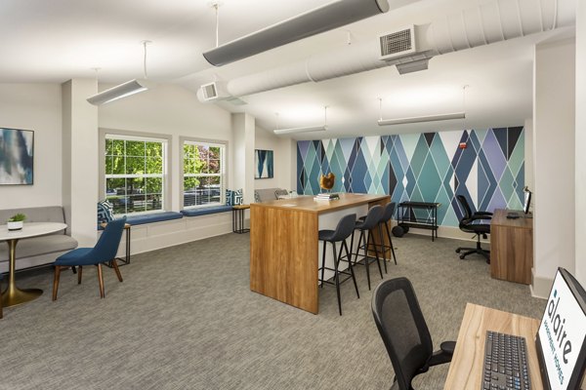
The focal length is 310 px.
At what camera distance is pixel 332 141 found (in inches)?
343

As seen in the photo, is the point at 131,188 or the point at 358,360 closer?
the point at 358,360

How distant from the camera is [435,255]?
17.7 ft

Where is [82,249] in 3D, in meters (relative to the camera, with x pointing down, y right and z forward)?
(0.68, -2.64, 3.92)

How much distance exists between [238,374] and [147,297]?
187 centimetres

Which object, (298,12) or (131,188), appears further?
(131,188)

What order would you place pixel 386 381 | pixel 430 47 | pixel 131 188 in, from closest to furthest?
1. pixel 386 381
2. pixel 430 47
3. pixel 131 188

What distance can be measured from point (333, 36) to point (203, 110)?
4.04 metres

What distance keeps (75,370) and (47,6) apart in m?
2.73

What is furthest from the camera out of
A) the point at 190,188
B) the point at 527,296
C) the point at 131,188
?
the point at 190,188

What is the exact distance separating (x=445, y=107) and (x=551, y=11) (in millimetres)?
3429

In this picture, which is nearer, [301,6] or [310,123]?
[301,6]

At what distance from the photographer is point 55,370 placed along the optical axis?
89.7 inches

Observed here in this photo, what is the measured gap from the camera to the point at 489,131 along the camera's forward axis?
6.46m

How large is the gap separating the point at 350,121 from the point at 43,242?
5.73 metres

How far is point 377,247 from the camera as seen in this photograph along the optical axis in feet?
16.9

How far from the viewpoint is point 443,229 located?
7.01 m

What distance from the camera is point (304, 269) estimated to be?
10.8ft

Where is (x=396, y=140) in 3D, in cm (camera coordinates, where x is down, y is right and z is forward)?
(-132, 250, 761)

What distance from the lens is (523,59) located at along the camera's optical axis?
3.85 m

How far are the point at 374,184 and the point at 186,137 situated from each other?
467 centimetres

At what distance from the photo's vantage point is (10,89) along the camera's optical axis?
14.1ft

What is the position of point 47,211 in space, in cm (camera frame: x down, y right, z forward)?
(24, -360, 459)
